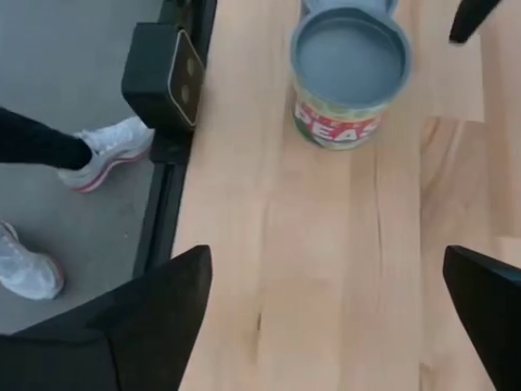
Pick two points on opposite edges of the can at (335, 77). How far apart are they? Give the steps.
Physical span ~ 5.8 cm
Edge pixels: (295, 77), (407, 77)
Span in the image = 407 - 295 = 112 px
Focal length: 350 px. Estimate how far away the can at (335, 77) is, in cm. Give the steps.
Depth = focal length * physical span / span in the image = 350 * 5.8 / 112 = 18.1 cm
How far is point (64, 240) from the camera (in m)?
1.012
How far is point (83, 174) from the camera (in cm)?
98.9
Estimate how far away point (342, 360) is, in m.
0.198
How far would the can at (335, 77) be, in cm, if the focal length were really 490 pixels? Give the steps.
Depth = focal length * physical span / span in the image = 490 * 5.8 / 112 = 25.4 cm
